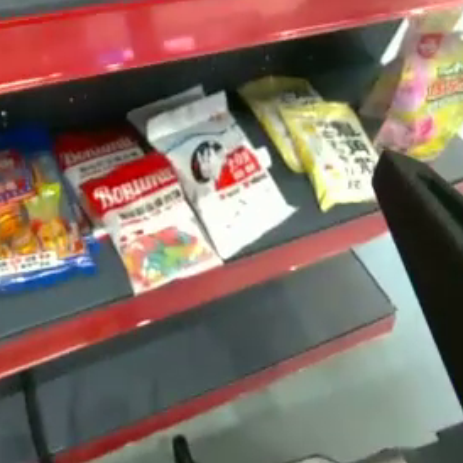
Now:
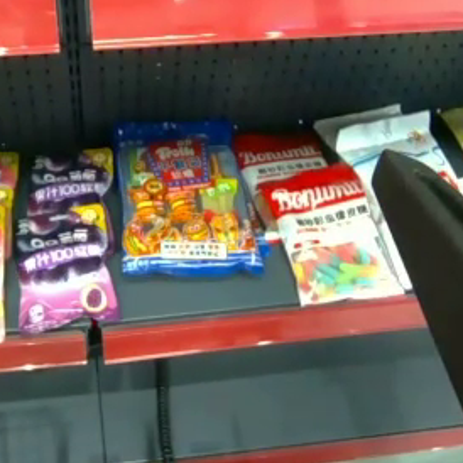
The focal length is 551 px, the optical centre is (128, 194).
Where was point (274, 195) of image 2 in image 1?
[96, 193]
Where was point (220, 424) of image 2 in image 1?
[90, 409]
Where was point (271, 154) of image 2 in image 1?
[90, 151]
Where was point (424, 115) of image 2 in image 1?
[221, 96]
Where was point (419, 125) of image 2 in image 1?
[218, 106]
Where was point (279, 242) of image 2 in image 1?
[107, 238]
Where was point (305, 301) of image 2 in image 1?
[138, 290]
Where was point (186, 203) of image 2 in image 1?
[12, 217]
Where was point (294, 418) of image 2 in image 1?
[156, 384]
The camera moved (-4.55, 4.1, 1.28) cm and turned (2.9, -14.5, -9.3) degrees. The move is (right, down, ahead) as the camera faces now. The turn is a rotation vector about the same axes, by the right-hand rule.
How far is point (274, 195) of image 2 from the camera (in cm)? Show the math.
Match in image 1: (96, 193)
Lens distortion: small
Without the rotation = (96, 193) rotated by (-2.9, 14.5, 9.3) degrees = (235, 227)
Shift in x = 235 - 274 = -39 px
Pixels from centre = 235 - 128 = 107 px
Depth = (focal length * move right - pixels from centre * move ahead) / shift = (551 * (-4.55) - 107 * 1.28) / (-39) = (-2507.05 - 136.96) / (-39) = -2644.01 / (-39) = 67.8 cm
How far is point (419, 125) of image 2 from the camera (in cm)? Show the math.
Match in image 1: (218, 106)
Lens distortion: small
Without the rotation = (218, 106) rotated by (-2.9, 14.5, 9.3) degrees = (381, 157)
Shift in x = 381 - 419 = -38 px
Pixels from centre = 381 - 128 = 253 px
Depth = (focal length * move right - pixels from centre * move ahead) / shift = (551 * (-4.55) - 253 * 1.28) / (-38) = (-2507.05 - 323.84) / (-38) = -2830.89 / (-38) = 74.5 cm
